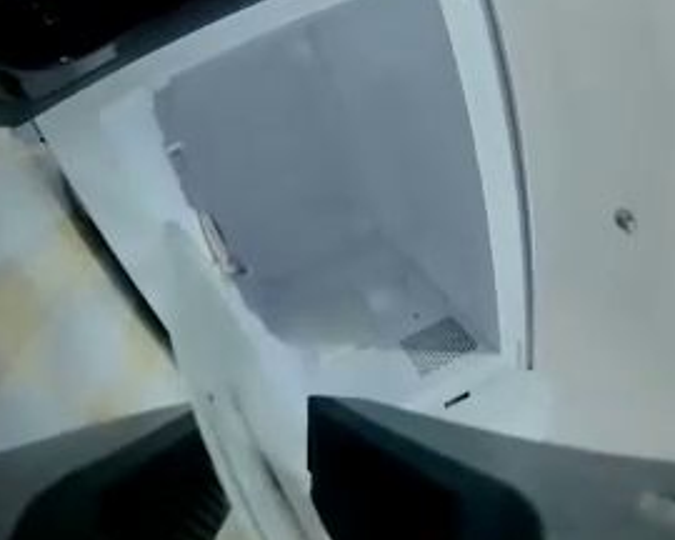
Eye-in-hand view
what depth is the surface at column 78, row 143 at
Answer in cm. 14.2 cm
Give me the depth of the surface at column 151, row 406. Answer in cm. 18.3 cm
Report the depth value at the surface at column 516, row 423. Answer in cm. 30.7 cm
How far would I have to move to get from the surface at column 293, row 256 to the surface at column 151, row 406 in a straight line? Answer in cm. 32.0 cm
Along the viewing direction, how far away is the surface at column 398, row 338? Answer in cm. 35.2 cm
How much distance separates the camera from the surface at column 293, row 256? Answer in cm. 48.7 cm
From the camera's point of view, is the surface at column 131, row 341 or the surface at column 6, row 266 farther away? the surface at column 131, row 341
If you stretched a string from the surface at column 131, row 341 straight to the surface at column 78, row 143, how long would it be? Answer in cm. 11.0 cm
